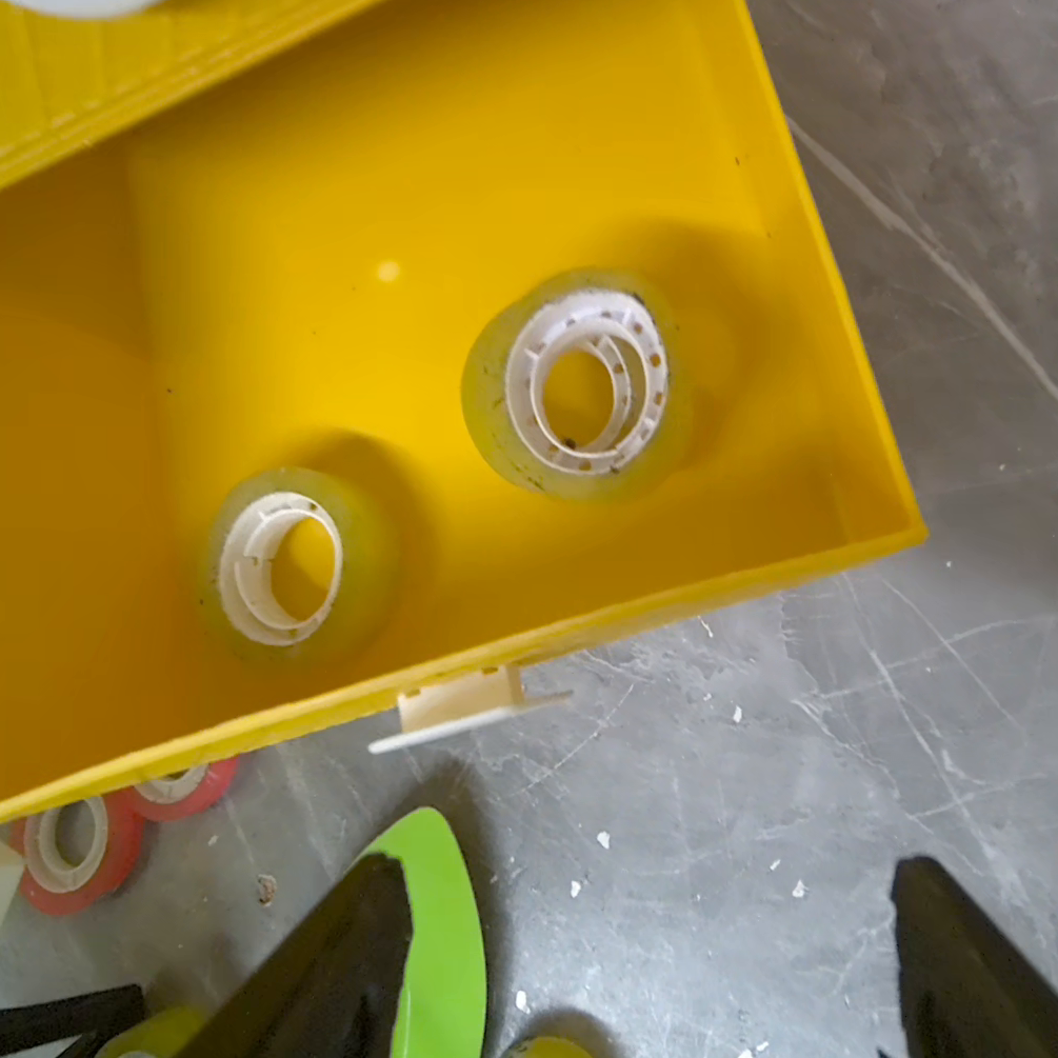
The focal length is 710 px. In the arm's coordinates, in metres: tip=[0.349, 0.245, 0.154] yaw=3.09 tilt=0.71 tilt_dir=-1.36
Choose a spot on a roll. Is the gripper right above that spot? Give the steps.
Roll: at (602, 316)
Where the gripper would land: (730, 755)
Gap right in the image ≈ -0.017 m
Gap up in the image ≈ 0.098 m
Image right, in the arm's axes = (cos(yaw), sin(yaw)) = (cos(3.09), sin(3.09)) = (-0.999, 0.052)
Image up, in the arm's axes = (-sin(yaw), cos(yaw)) = (-0.052, -0.999)
Move = gap right · image right + gap up · image up = -0.017 · (-0.999, 0.052) + 0.098 · (-0.052, -0.999) = (0.012, -0.099) m
Target = tip + move = (0.349, 0.245) + (0.012, -0.099) = (0.361, 0.146) m
Length of the move = √(0.012² + (-0.099)²) = 0.100 m
Lined up (within 0.02 m)? 0.100 ≥ 0.02, so no
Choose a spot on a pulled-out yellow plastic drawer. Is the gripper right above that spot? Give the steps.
Pulled-out yellow plastic drawer: at (216, 303)
Where the gripper would land: (730, 755)
Gap right in the image ≈ -0.139 m
Gap up in the image ≈ 0.122 m
Image right, in the arm's axes = (cos(yaw), sin(yaw)) = (cos(3.09), sin(3.09)) = (-0.999, 0.052)
Image up, in the arm's axes = (-sin(yaw), cos(yaw)) = (-0.052, -0.999)
Move = gap right · image right + gap up · image up = -0.139 · (-0.999, 0.052) + 0.122 · (-0.052, -0.999) = (0.133, -0.129) m
Target = tip + move = (0.349, 0.245) + (0.133, -0.129) = (0.482, 0.116) m
Length of the move = √(0.133² + (-0.129)²) = 0.185 m
Lined up (within 0.02 m)? 0.185 ≥ 0.02, so no
